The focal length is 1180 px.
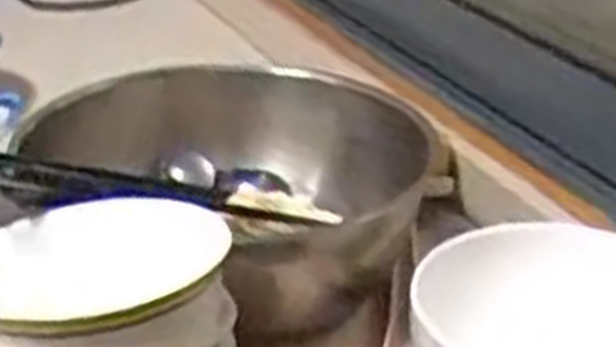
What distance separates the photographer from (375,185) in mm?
709

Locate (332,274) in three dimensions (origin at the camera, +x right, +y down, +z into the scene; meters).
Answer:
(0.013, 0.052, 0.608)

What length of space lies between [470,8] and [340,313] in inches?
10.95

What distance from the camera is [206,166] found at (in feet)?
2.413

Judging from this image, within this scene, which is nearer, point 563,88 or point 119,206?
point 119,206

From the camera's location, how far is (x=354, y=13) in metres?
0.923

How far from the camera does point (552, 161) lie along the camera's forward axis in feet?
2.331

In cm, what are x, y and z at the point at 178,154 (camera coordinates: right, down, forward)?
(-8.0, -1.2, 73.6)

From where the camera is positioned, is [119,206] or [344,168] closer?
[119,206]

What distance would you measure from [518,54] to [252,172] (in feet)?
0.599

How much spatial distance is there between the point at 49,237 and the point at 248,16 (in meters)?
0.571

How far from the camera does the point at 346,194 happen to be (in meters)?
0.711

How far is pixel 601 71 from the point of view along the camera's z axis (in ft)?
2.269

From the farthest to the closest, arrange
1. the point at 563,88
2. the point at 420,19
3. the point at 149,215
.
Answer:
the point at 420,19 → the point at 563,88 → the point at 149,215

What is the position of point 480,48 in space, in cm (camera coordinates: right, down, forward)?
(11.3, -8.2, 79.4)

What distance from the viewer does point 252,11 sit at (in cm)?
105.9

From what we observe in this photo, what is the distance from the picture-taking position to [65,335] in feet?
1.452

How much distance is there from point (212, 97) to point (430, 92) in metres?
0.183

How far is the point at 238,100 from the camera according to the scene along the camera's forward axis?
2.394ft

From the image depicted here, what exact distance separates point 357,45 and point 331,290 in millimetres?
339

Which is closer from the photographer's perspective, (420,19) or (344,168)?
(344,168)

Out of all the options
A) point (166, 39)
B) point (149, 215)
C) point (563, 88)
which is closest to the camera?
point (149, 215)

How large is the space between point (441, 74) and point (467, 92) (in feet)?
0.104
